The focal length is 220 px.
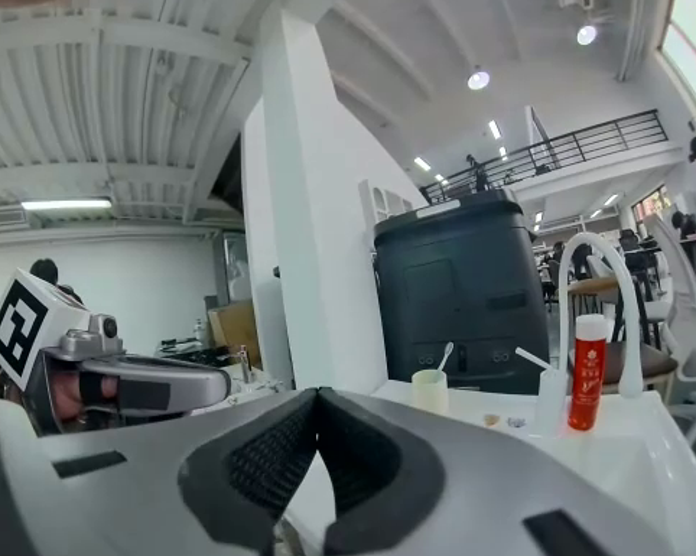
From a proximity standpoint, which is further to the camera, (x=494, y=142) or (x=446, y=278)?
(x=494, y=142)

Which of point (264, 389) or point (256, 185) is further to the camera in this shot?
point (256, 185)

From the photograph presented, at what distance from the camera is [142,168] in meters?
1.695

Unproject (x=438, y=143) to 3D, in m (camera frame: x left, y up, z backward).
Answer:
(-2.386, 3.428, -4.968)

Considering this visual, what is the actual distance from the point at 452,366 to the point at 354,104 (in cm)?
549.1

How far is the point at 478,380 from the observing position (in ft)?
1.933

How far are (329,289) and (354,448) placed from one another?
1.663 ft

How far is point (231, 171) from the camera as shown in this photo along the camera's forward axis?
87.51 inches

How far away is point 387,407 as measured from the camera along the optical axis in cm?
8.4

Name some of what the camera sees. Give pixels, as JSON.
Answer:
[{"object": "red tube", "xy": [588, 370]}]

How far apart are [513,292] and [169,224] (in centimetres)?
416.6

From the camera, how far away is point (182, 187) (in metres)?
2.380

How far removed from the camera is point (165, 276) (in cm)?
281.5

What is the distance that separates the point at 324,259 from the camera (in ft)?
1.896

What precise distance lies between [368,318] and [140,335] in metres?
3.722

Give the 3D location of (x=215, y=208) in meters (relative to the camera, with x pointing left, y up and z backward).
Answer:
(1.952, 1.049, -2.812)

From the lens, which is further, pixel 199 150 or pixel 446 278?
pixel 199 150

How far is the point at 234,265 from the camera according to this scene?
2.126m
